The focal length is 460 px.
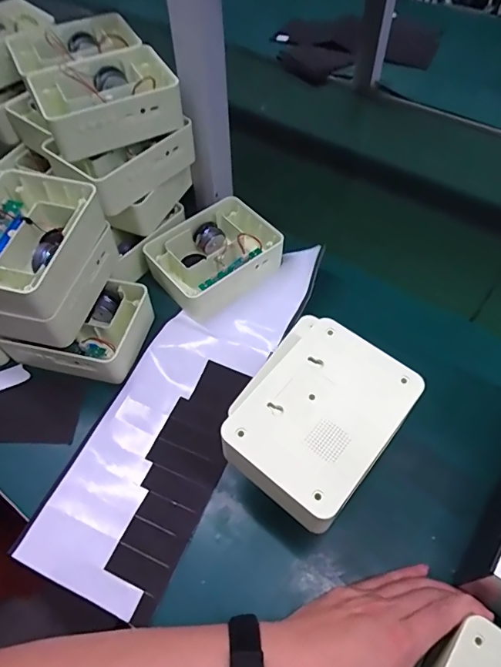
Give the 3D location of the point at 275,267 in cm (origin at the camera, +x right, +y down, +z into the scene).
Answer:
(3.1, -8.1, 55.7)

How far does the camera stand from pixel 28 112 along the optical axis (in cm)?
56.4

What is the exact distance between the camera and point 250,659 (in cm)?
29.2

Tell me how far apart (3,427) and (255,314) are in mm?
291

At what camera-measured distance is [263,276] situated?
550mm

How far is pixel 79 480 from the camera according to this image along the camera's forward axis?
1.399 feet

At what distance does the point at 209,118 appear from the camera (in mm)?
510

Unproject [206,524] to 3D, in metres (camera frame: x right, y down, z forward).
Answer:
(-0.039, 0.170, 0.407)

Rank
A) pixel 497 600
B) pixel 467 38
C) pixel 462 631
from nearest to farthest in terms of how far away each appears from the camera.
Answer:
1. pixel 462 631
2. pixel 497 600
3. pixel 467 38

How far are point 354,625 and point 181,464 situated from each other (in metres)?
0.20

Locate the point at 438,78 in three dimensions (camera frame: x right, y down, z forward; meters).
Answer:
(0.346, -0.470, 0.840)

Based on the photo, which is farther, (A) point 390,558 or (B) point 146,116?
(B) point 146,116

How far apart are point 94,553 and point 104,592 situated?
0.03 m

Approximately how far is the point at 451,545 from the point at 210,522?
20.9cm

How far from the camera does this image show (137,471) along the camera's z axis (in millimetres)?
435

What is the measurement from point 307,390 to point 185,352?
18.2 cm

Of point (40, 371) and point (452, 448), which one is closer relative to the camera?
point (452, 448)

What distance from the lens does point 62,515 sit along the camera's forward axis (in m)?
0.41

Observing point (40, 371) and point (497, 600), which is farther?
point (40, 371)

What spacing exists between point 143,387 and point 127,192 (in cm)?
21.0

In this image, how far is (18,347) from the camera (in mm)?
467

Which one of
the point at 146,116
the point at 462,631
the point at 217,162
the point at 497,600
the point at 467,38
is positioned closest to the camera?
the point at 462,631

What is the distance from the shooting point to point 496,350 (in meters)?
0.51
